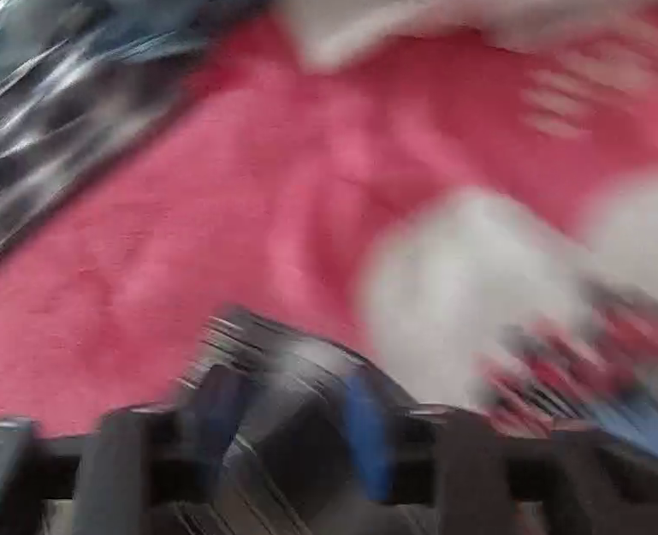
Q1. Between pixel (20, 445) and pixel (98, 6), what's the distance (centimeters)? Reply in plain English.
A1. About 46.7 centimetres apart.

Q2. distance from camera to pixel (458, 20) (centimeters)? Reply in plain English.
A2. It's roughly 30.1 centimetres from the lens.

Q3. How much further from the lens than pixel (382, 473) is pixel (192, 49) (centimeters)? Reply in plain English.
A3. I'd say 29.6 centimetres.

Q4. Estimate the distance between the camera and pixel (20, 445). Measure in centimeters. Reply in plain English.
A4. Approximately 8.1 centimetres.

Q5. Straight-line distance, pixel (454, 496) to pixel (382, 473) (centimeters)? Reply in plain English.
A5. I'd say 2.0 centimetres.

Q6. Does the gap between the lens and pixel (454, 496) exceed 3.6 centimetres? (yes/no)
A6. yes

Q7. Which has the larger distance to the camera, pixel (575, 442) or pixel (98, 6)? Reply in plain English.
A7. It would be pixel (98, 6).

Q8. So how far is pixel (458, 20) from pixel (192, 49) (centimeters)? Reply in plain English.
A8. It's about 17.7 centimetres.

